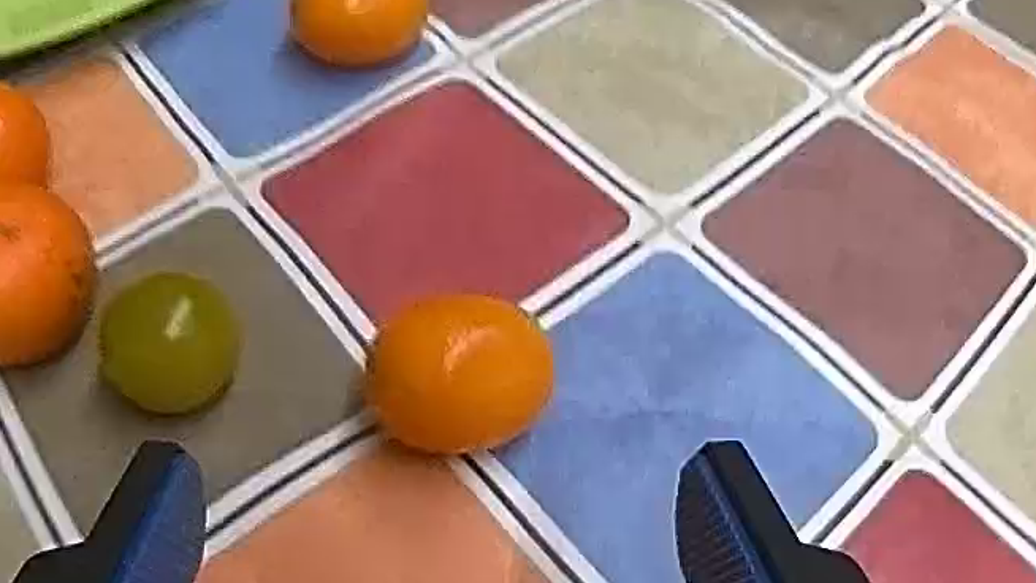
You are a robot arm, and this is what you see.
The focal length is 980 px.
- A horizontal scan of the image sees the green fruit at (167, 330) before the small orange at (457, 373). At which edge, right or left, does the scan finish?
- right
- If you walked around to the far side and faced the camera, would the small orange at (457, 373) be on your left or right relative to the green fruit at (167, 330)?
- left
